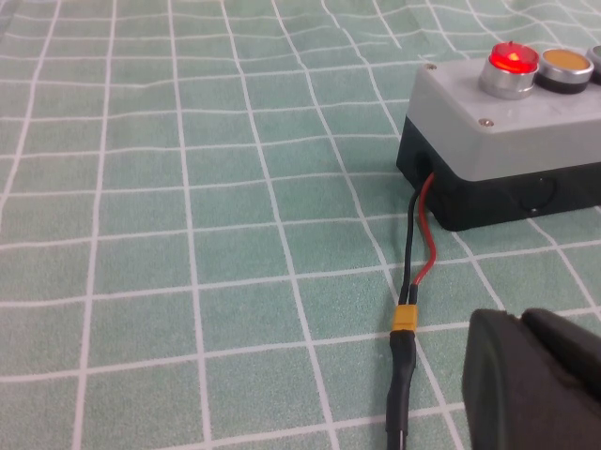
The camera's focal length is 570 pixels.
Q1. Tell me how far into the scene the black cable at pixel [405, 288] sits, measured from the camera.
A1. 0.278 metres.

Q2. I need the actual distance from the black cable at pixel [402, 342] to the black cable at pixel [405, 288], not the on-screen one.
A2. 0.035 metres.

